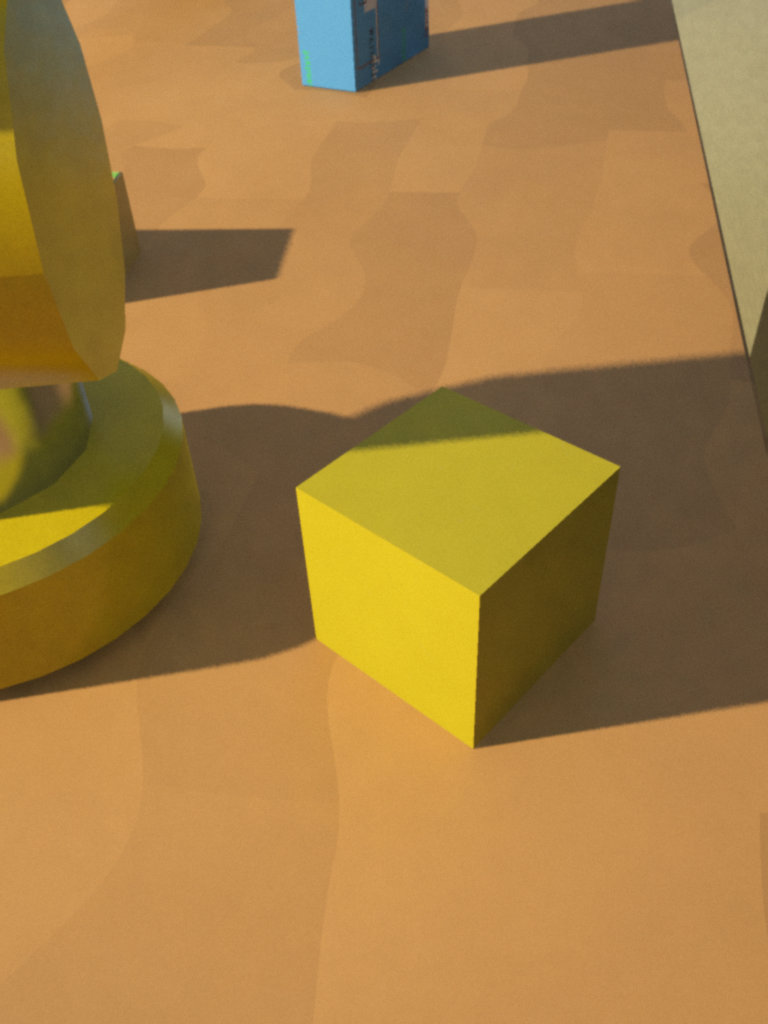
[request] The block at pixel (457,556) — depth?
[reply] 168 millimetres
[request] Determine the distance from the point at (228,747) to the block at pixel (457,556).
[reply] 68 millimetres
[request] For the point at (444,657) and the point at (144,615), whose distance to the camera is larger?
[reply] the point at (144,615)
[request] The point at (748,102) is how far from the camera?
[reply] 2687 millimetres
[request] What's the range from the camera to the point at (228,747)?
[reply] 195 millimetres
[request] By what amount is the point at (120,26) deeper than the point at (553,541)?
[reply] 476 millimetres
